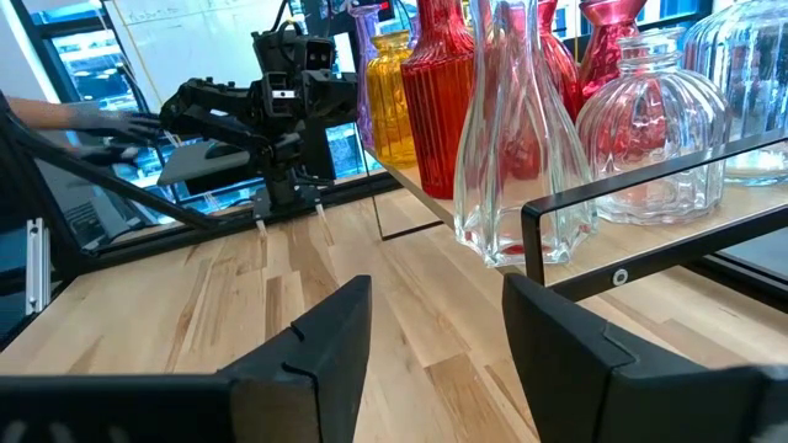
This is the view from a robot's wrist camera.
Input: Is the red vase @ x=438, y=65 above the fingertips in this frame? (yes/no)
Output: Yes
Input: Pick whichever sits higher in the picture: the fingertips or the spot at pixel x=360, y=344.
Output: The fingertips
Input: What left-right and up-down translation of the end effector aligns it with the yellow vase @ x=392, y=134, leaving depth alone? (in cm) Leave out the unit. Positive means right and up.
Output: (-1.9, 0.4)
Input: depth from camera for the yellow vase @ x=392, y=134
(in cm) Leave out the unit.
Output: 36.0
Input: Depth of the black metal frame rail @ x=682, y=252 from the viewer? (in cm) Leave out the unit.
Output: 16.7
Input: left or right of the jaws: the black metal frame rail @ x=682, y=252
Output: right
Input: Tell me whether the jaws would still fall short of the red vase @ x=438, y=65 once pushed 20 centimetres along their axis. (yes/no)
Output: No
